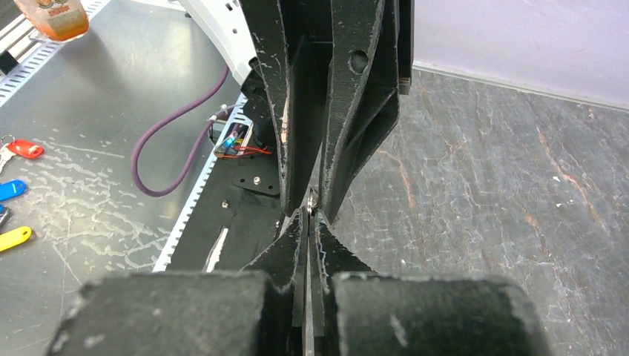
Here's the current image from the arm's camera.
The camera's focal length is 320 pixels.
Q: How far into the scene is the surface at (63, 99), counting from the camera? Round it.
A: The surface at (63, 99) sits about 50 cm away.
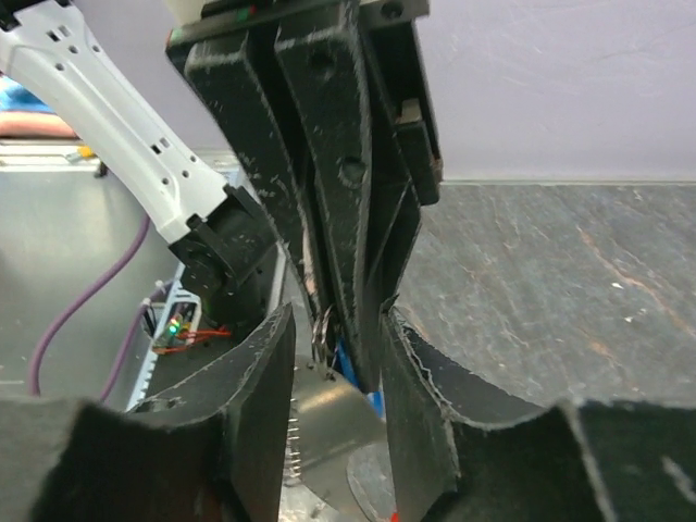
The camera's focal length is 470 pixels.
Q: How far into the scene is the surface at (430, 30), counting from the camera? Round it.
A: The surface at (430, 30) sits about 60 cm away.
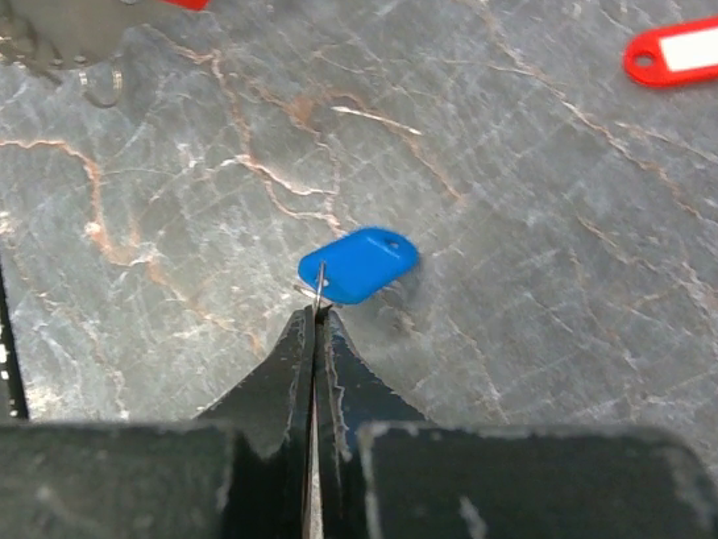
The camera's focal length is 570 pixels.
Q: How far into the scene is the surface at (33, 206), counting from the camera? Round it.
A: The surface at (33, 206) sits about 22 cm away.
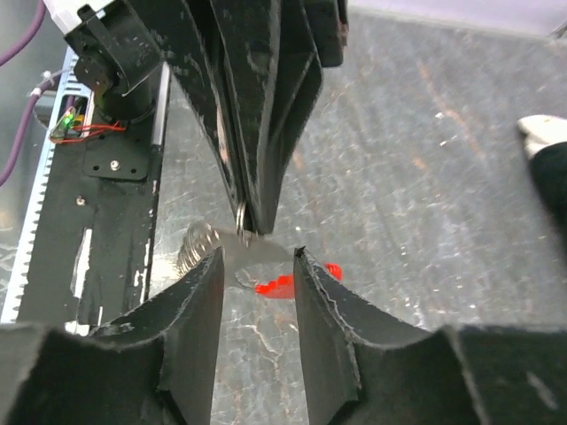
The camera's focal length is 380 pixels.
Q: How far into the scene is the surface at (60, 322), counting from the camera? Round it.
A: The surface at (60, 322) sits about 35 cm away.
